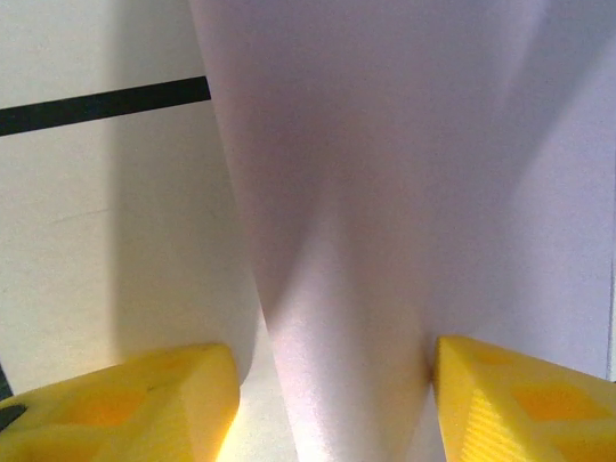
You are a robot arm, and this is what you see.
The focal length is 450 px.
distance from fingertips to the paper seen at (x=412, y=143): 2 inches
